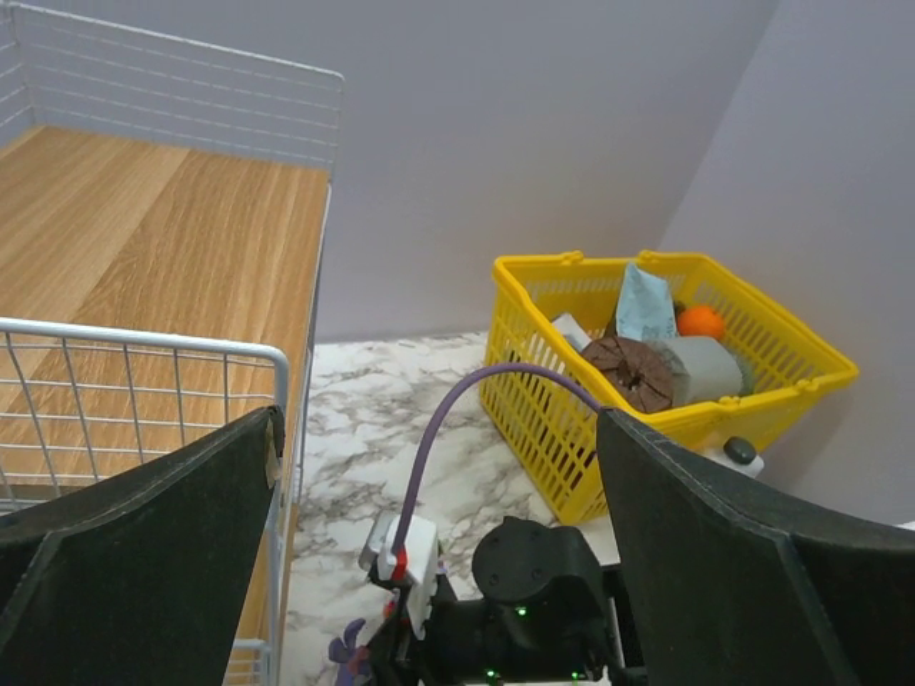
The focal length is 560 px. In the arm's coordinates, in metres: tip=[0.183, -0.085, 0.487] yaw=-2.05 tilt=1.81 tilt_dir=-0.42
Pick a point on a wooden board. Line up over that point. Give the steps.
Wooden board: pixel (129, 235)
Going straight down, the gripper lands at: (397, 553)
Error right in the picture ~ -0.157 m
Error up in the picture ~ 0.159 m
Picture right, in the arm's axes = (cos(yaw), sin(yaw)) = (cos(-2.05), sin(-2.05)) = (-0.461, -0.887)
Picture up, in the arm's axes = (-sin(yaw), cos(yaw)) = (0.887, -0.461)
Move = error right * picture right + error up * picture up = -0.157 * (-0.461, -0.887) + 0.159 * (0.887, -0.461) = (0.213, 0.066) m
Target = tip + move = (0.183, -0.085) + (0.213, 0.066) = (0.396, -0.019) m
Length of the move = sqrt(0.213**2 + 0.066**2) = 0.223 m
Lined up before moving (within 0.02 m)? 0.223 >= 0.02, so no
